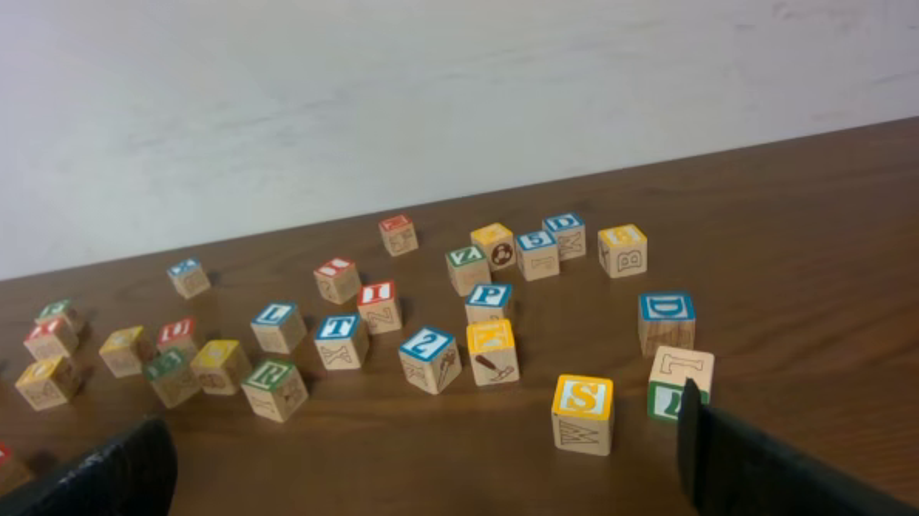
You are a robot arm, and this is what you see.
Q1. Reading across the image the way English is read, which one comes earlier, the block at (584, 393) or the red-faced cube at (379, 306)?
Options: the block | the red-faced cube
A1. the red-faced cube

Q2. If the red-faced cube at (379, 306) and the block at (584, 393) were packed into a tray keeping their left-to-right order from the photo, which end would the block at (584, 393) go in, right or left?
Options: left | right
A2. right

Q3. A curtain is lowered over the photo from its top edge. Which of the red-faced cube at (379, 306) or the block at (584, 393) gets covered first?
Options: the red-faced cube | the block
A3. the red-faced cube

